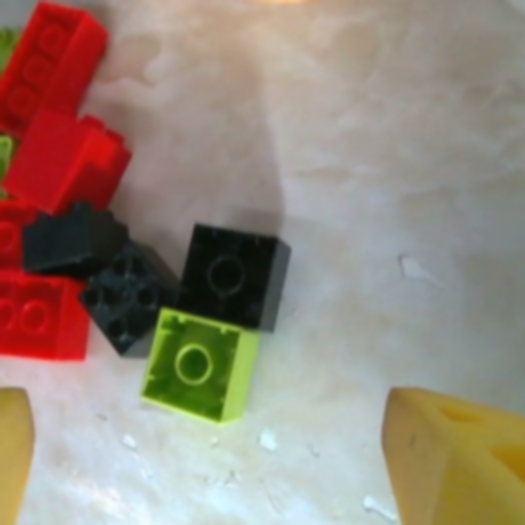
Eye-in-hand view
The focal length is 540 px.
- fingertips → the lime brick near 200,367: 3.7 inches
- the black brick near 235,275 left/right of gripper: right
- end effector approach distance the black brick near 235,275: 3.4 inches
